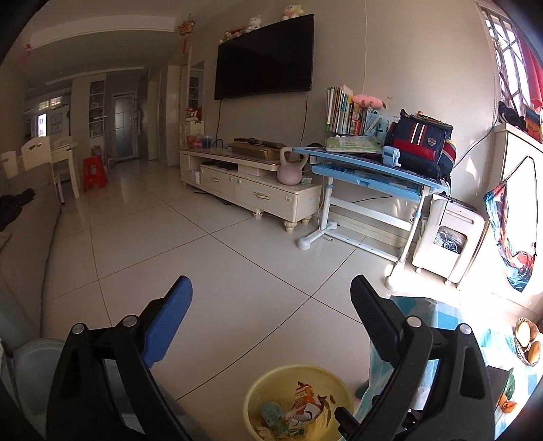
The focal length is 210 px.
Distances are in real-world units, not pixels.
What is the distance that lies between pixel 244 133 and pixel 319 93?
0.888 meters

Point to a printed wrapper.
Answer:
(305,404)

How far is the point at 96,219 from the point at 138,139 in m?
3.717

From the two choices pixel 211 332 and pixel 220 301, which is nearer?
pixel 211 332

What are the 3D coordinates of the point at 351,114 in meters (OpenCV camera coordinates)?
(0.496, -0.647, 1.091)

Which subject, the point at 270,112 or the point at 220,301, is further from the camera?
the point at 270,112

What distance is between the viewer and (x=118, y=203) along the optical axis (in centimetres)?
176.1

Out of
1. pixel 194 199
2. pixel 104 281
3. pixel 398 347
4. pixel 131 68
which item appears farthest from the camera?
pixel 131 68

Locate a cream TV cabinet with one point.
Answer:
(258, 190)

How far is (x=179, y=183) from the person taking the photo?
237.4 centimetres

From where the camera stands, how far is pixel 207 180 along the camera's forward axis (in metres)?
1.900

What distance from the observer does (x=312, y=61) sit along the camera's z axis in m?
1.182

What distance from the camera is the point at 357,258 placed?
116.4 centimetres

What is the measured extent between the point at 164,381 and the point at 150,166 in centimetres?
373.7

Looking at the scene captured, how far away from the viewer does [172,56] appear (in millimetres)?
2500

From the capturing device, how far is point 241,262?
1104mm

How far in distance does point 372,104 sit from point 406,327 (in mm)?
1357

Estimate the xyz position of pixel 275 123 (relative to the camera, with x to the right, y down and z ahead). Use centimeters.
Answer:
(4.3, -82.0, 165.3)

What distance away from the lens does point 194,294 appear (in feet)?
2.807

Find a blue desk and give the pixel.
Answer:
(370,170)
